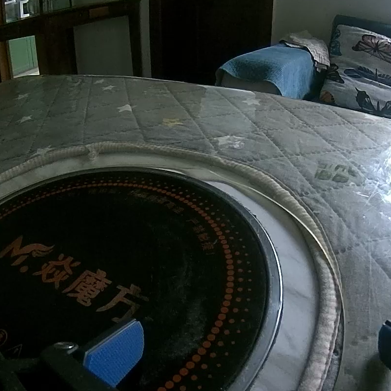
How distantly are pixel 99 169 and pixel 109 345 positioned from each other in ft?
0.701

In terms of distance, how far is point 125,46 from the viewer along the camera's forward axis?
2.433 m

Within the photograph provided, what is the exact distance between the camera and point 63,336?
16.2 cm

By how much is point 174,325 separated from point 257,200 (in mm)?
117

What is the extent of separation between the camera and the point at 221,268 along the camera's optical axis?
0.196 m

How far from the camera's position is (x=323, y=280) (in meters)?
0.179

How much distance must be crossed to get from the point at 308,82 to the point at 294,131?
1.178 meters

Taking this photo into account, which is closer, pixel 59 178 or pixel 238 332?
pixel 238 332

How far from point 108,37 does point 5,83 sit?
2.024 meters

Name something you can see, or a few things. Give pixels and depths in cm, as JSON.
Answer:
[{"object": "blue cover", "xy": [265, 63], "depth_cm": 117.3}, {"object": "cooktop", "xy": [90, 290], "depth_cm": 18.7}]

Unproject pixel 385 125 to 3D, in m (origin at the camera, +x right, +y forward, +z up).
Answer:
(0.212, 0.368, 0.085)

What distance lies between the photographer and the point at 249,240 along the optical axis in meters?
0.214

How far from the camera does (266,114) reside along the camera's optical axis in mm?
385

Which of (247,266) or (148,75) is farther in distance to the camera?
(148,75)

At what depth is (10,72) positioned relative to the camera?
12.216 feet

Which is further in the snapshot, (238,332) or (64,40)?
(64,40)

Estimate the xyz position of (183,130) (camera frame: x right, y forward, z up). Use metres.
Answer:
(-0.012, 0.352, 0.063)

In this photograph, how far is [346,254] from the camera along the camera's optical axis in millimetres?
191
